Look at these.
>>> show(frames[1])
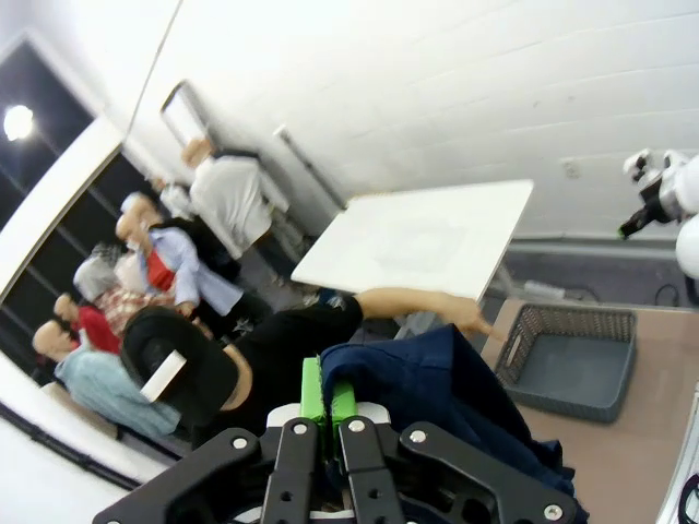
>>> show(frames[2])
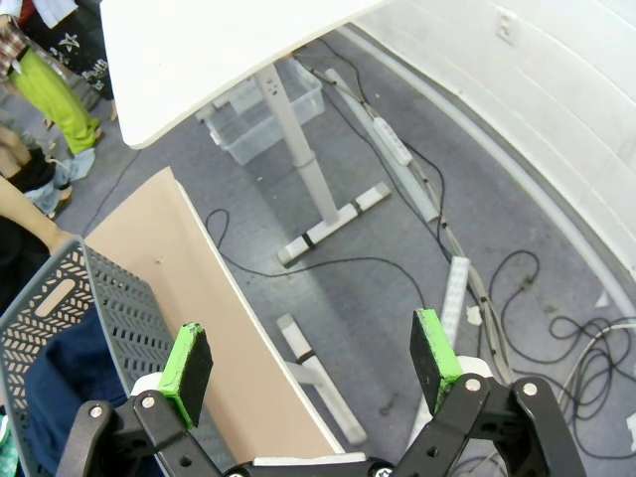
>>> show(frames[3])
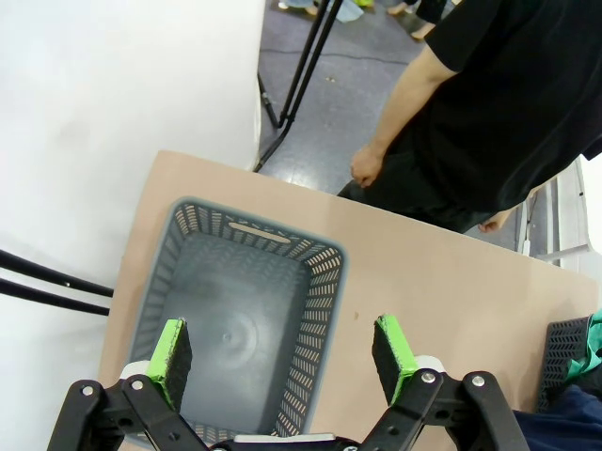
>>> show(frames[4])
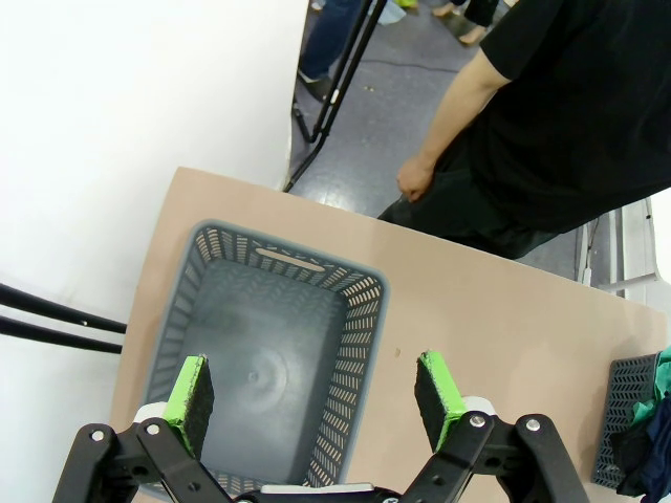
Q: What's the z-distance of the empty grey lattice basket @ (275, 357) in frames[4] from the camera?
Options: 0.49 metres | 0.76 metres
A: 0.49 metres
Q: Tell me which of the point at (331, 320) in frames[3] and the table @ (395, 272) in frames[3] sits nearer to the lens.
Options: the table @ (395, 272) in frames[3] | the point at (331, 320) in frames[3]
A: the point at (331, 320) in frames[3]
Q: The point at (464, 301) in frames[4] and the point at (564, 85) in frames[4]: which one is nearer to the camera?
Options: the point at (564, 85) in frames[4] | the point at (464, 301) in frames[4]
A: the point at (564, 85) in frames[4]
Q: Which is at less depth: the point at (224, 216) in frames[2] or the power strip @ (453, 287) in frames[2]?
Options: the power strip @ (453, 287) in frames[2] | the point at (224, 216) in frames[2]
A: the power strip @ (453, 287) in frames[2]
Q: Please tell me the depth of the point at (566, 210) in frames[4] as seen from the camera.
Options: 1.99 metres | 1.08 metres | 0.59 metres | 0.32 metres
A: 0.59 metres
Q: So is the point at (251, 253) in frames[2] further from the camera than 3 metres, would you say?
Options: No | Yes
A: No
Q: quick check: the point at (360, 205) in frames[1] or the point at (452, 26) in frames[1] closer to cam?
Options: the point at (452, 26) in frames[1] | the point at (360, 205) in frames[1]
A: the point at (452, 26) in frames[1]
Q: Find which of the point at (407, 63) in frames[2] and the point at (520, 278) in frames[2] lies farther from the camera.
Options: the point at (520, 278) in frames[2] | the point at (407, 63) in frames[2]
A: the point at (407, 63) in frames[2]
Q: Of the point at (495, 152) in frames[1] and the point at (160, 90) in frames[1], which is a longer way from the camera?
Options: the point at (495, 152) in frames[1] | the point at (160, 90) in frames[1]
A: the point at (160, 90) in frames[1]
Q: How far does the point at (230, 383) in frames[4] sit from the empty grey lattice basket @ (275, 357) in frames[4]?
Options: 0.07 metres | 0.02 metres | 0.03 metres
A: 0.07 metres
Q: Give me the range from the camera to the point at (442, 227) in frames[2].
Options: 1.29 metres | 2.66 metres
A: 1.29 metres
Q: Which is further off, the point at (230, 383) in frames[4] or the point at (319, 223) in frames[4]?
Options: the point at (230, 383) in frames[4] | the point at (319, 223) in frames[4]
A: the point at (319, 223) in frames[4]
